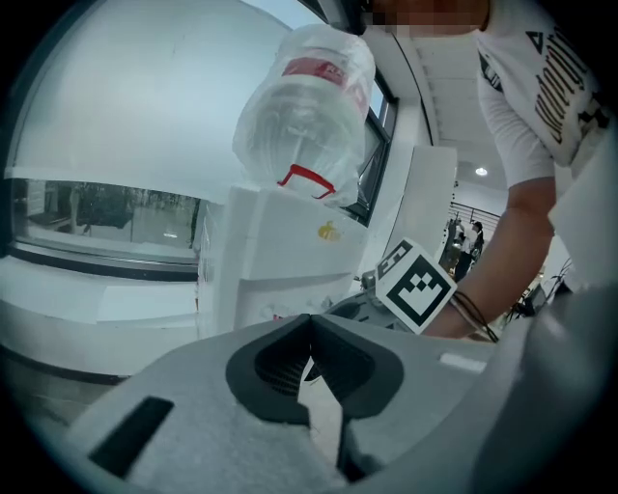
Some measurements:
> Checking: how far is pixel column 339, row 286 from my camera right now, in centimeters? Round it. Say it as you would aloud.
Thirty-two centimetres.
> Tell me the distance between pixel column 187, row 162 and pixel column 381, row 299. [centimeters] Round it. Say it as you would aloud.
Eighty-two centimetres.
> distance from camera to pixel column 379, row 192, in centimeters? Round it. Say it as you would aloud.
One hundred thirty-five centimetres.
